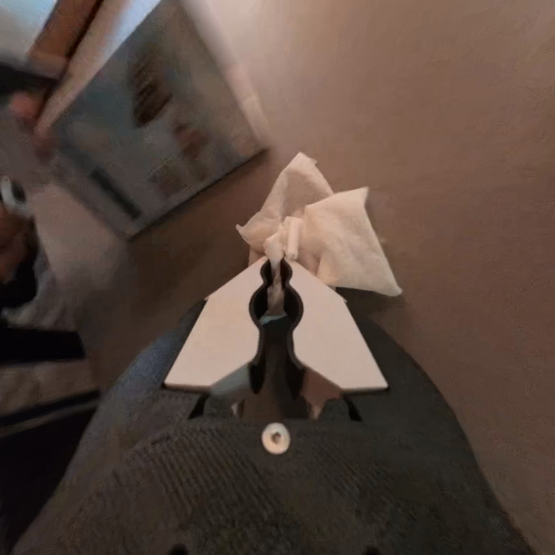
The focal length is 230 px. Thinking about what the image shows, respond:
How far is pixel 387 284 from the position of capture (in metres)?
0.115

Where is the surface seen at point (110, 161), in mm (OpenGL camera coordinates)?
(-130, 90, -180)

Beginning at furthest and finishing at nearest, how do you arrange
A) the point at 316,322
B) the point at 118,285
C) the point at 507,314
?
the point at 118,285 → the point at 507,314 → the point at 316,322

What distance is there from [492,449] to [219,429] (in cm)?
12.4

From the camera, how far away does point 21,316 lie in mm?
1753

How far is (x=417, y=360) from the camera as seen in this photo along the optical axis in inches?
4.63

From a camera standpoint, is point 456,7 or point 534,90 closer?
point 534,90

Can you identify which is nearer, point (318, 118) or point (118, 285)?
point (318, 118)

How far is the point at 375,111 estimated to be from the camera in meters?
0.146

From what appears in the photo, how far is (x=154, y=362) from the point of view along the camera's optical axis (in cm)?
7.0

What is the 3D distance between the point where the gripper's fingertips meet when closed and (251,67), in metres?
0.167

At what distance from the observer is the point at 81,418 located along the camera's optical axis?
1.405 ft

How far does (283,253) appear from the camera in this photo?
0.130m

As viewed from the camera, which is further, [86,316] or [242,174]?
[86,316]

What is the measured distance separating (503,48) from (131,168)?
0.245 m

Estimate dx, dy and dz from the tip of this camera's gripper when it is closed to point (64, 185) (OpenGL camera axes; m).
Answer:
(-0.173, 0.060, -0.036)

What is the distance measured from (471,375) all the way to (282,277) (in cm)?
10.0

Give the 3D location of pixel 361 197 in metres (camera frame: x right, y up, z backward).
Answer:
(0.044, 0.042, -0.122)

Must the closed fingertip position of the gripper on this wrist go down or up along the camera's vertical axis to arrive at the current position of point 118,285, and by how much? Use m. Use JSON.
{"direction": "down", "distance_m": 0.022}

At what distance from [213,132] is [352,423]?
192 mm

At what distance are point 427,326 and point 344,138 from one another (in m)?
0.124

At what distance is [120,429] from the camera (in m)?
0.055

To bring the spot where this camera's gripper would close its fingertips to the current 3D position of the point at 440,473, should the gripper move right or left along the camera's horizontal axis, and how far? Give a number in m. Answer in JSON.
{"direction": "right", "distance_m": 0.032}

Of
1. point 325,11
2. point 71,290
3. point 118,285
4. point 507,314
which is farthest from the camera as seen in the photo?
point 71,290

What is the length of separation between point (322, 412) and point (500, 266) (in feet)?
0.374

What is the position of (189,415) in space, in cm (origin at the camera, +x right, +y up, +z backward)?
(-2.2, -3.4, -5.8)

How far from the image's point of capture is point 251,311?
89 millimetres
